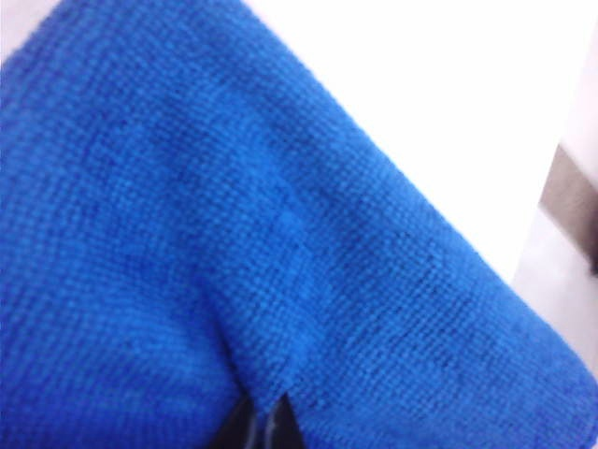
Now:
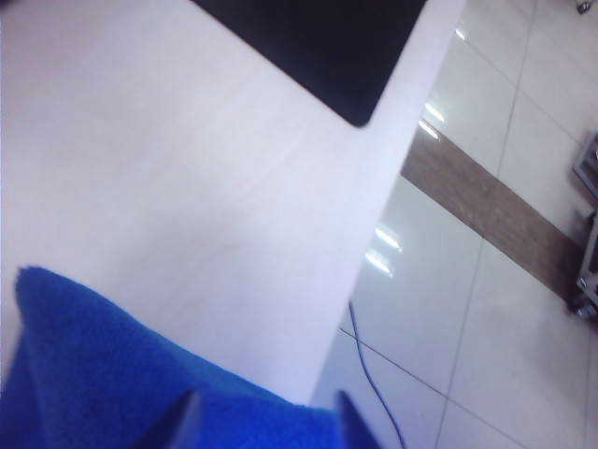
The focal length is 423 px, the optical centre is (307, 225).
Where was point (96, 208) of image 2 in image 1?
out of view
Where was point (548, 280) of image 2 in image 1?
[577, 238]
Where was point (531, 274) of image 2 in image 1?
[561, 229]
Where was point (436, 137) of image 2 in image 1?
hidden
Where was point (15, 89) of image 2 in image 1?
out of view
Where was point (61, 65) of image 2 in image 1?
out of view
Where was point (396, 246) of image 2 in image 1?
hidden
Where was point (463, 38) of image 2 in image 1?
out of view
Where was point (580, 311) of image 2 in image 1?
out of view
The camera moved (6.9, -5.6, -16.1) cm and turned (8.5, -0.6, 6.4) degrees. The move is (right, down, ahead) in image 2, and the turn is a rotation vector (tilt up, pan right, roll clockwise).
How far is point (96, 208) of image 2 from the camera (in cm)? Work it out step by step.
Match in image 1: out of view, so can't triangulate
Depth ≈ 27.1 cm
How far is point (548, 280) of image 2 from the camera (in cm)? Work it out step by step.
Match in image 1: (577, 238)
Lens distortion: small
Corrected for the turn = (577, 238) rotated by (-8.5, 0.6, -6.4) degrees = (589, 270)
Parallax in x = 589 − 548 = 41 px
Pixels from centre = 589 − 307 = 282 px
Depth = (focal length × move right − pixels from centre × move ahead) / parallax = (423 × 6.9 − 282 × (-16.1)) / 41 = (2918.7 − (-4540.2)) / 41 = 7458.9 / 41 = 181.9 cm
